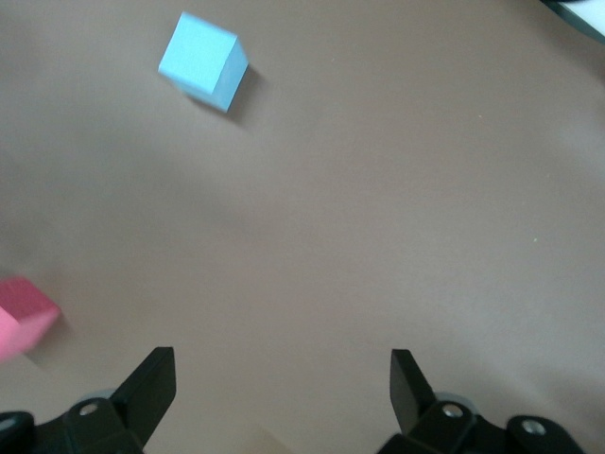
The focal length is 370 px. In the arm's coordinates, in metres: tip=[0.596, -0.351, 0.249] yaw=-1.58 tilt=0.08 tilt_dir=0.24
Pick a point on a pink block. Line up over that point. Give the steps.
Pink block: pixel (24, 322)
Going straight down, the gripper lands at: (301, 284)
Gap right in the image ≈ -0.288 m
Gap up in the image ≈ -0.030 m
Image right, in the arm's axes = (cos(yaw), sin(yaw)) = (cos(-1.58), sin(-1.58)) = (-0.009, -1.000)
Image up, in the arm's axes = (-sin(yaw), cos(yaw)) = (1.000, -0.009)
Move = gap right * image right + gap up * image up = -0.288 * (-0.009, -1.000) + (-0.030) * (1.000, -0.009) = (-0.027, 0.288) m
New position = tip + move = (0.596, -0.351) + (-0.027, 0.288) = (0.569, -0.063) m
Length of the move = sqrt((-0.027)^2 + 0.288^2) = 0.289 m
Lined up before moving (within 0.02 m)? 0.289 >= 0.02, so no
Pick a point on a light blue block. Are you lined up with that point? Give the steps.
Light blue block: pixel (203, 61)
Going straight down, the gripper lands at: (301, 284)
Gap right in the image ≈ -0.089 m
Gap up in the image ≈ 0.226 m
Image right, in the arm's axes = (cos(yaw), sin(yaw)) = (cos(-1.58), sin(-1.58)) = (-0.009, -1.000)
Image up, in the arm's axes = (-sin(yaw), cos(yaw)) = (1.000, -0.009)
Move = gap right * image right + gap up * image up = -0.089 * (-0.009, -1.000) + 0.226 * (1.000, -0.009) = (0.227, 0.087) m
New position = tip + move = (0.596, -0.351) + (0.227, 0.087) = (0.823, -0.264) m
Length of the move = sqrt(0.227^2 + 0.087^2) = 0.243 m
Lined up (within 0.02 m)? 0.243 >= 0.02, so no
